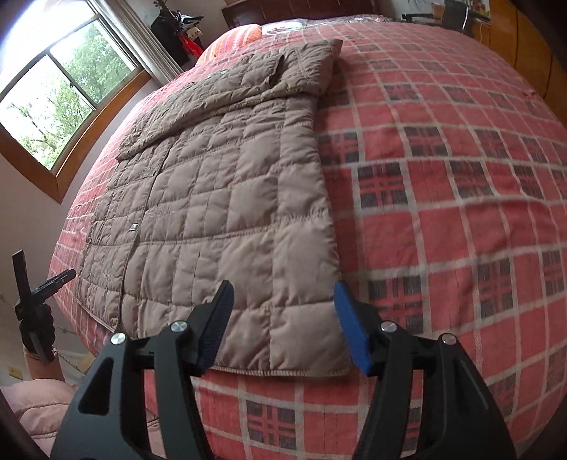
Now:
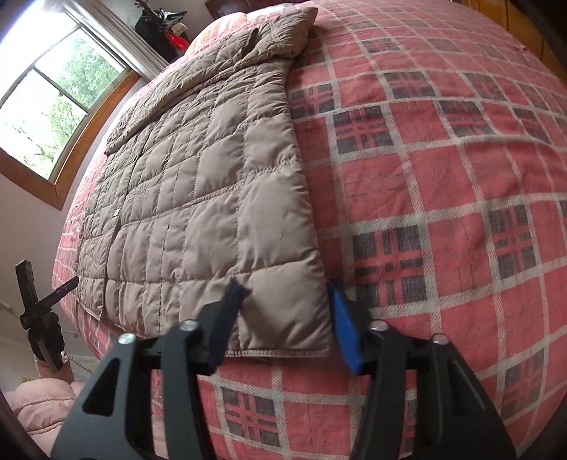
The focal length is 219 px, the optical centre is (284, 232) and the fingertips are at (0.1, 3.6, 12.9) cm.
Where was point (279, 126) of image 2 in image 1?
[312, 176]
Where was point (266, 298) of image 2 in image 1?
[300, 330]
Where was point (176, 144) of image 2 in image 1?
[203, 170]
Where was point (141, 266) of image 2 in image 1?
[167, 288]
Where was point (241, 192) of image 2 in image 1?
[277, 236]
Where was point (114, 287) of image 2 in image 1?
[134, 303]
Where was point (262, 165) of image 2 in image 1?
[296, 213]
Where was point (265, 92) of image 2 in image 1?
[297, 136]
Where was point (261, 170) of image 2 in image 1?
[295, 217]
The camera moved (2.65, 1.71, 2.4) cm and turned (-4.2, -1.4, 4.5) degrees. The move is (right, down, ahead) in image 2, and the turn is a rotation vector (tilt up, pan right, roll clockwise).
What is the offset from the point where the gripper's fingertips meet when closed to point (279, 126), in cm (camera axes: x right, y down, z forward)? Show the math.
In image 1: (312, 176)
Lens distortion: small
With the camera's turn undone = (312, 176) rotated by (4.2, 1.4, -4.5) degrees = (313, 156)
Parallax in x = 313 - 279 = 34 px
Pixels from centre = 313 - 284 = 29 px
Depth = (focal length * move right - pixels from centre * move ahead) / parallax = (219 * 2.65 - 29 * 2.4) / 34 = (580.35 - 69.6) / 34 = 510.75 / 34 = 15.0 cm
Right of the camera ≈ -0.4 cm
Down from the camera ≈ -8.0 cm
Offset = (right, down, depth) - fingertips = (-0.4, -8.0, 15.0) - (0.1, 3.6, 12.9) = (-0.5, -11.6, 2.1) cm
Between the fingers? no
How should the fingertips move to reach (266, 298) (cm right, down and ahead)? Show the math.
In image 1: (300, 330)
Lens distortion: small
With the camera's turn undone = (300, 330) rotated by (4.2, 1.4, -4.5) degrees = (312, 310)
Parallax in x = 312 - 266 = 46 px
Pixels from centre = 312 - 284 = 28 px
Depth = (focal length * move right - pixels from centre * move ahead) / parallax = (219 * 2.65 - 28 * 2.4) / 46 = (580.35 - 67.2) / 46 = 513.15 / 46 = 11.2 cm
Right of the camera = (x - centre x) * depth / focal length = (266 - 284) * 11.2 / 219 = -0.9 cm
Down from the camera = (y - centre y) * depth / focal length = (298 - 232) * 11.2 / 219 = 3.4 cm
Offset = (right, down, depth) - fingertips = (-0.9, 3.4, 11.2) - (0.1, 3.6, 12.9) = (-1.0, -0.2, -1.7) cm
Between the fingers? yes
